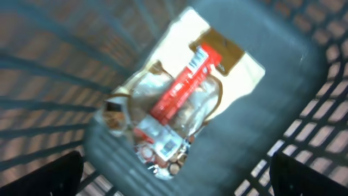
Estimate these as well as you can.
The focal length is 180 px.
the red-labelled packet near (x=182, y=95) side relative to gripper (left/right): Right
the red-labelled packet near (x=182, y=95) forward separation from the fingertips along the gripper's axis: 14.9 cm
